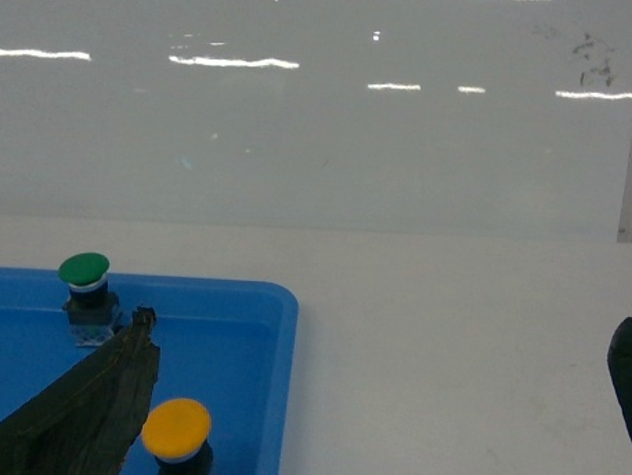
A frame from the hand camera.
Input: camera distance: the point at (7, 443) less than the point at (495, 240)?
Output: Yes.
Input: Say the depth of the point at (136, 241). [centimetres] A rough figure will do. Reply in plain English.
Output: The point at (136, 241) is at a depth of 62 centimetres.
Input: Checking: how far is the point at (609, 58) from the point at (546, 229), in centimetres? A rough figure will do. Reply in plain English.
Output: The estimated distance from the point at (546, 229) to the point at (609, 58) is 20 centimetres.
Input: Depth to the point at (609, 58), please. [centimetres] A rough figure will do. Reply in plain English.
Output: The point at (609, 58) has a depth from the camera of 61 centimetres.
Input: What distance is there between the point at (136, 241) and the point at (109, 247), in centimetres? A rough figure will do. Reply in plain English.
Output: The actual distance between the point at (136, 241) and the point at (109, 247) is close to 3 centimetres.
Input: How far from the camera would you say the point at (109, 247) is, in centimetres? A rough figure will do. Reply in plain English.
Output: Looking through the camera, the point at (109, 247) is about 61 centimetres away.
